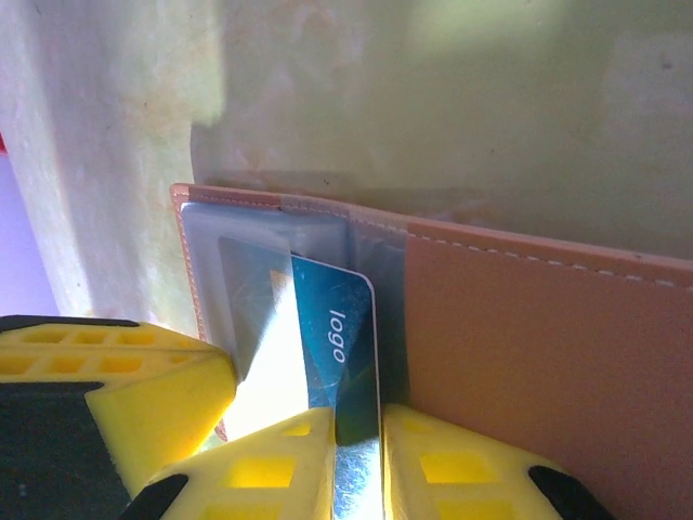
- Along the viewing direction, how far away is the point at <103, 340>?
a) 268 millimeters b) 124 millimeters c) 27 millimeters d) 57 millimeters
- b
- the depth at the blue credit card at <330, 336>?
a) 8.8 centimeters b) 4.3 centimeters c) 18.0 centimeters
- a
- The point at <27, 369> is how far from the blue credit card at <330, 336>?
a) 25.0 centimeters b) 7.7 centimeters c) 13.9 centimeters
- b
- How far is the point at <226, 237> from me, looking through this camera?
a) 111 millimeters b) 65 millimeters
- a
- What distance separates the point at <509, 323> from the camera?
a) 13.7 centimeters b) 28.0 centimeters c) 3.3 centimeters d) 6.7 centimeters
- d
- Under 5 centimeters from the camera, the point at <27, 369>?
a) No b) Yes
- a
